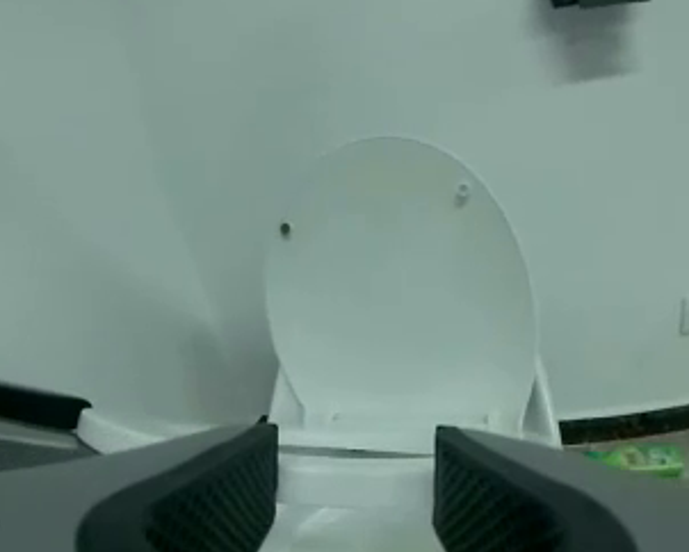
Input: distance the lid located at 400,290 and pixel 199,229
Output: I'd say 741mm.
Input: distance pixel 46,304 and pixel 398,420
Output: I'd say 755mm.
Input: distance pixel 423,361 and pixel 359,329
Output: I'd say 98mm.
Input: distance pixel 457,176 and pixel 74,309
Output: I'd say 837mm.
